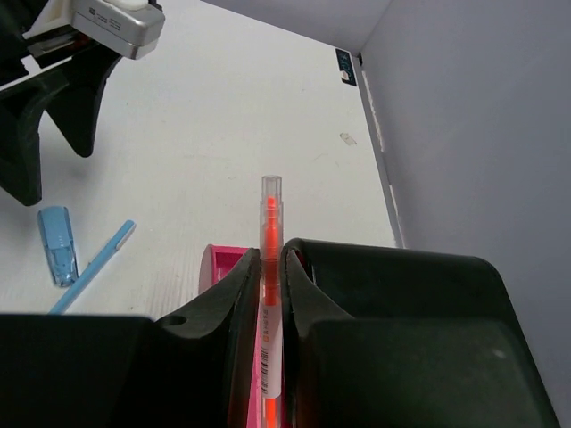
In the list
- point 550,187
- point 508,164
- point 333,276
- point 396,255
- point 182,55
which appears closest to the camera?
point 333,276

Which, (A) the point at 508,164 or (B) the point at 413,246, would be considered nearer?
(A) the point at 508,164

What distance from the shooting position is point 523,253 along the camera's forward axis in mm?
380

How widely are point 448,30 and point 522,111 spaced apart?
0.21 m

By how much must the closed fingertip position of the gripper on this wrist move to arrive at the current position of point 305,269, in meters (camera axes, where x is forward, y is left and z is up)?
(0.088, -0.020, -0.018)

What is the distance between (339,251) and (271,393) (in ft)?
0.39

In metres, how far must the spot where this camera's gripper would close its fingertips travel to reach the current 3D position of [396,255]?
0.16

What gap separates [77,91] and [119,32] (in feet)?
0.39

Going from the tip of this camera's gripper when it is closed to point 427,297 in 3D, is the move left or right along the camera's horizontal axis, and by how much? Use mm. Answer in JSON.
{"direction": "right", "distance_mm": 113}

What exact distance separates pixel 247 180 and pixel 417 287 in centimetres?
29.0

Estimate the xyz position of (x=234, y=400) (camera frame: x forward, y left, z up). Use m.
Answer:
(0.077, 0.011, -0.040)

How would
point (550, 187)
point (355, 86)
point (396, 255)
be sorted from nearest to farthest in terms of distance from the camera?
point (396, 255)
point (550, 187)
point (355, 86)

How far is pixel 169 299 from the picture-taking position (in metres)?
0.37

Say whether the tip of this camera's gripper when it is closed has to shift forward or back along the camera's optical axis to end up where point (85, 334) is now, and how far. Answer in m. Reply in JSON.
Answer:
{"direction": "back", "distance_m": 0.117}

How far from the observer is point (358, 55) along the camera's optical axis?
2.617 ft

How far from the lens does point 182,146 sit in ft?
1.55

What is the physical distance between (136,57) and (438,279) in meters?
0.27

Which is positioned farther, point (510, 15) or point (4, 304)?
point (510, 15)

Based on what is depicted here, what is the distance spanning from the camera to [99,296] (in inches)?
13.57

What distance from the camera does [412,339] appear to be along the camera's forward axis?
3.3 cm

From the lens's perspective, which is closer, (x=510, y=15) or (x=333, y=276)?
(x=333, y=276)

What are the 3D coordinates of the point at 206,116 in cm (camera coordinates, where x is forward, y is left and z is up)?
(51.6, 11.7, 15.2)

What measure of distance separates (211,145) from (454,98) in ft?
1.17

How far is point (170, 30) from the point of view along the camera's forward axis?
578mm

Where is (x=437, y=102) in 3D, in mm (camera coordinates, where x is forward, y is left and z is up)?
(536, -235, 181)

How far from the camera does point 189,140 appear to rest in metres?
0.48

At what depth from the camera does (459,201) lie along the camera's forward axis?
18.54 inches
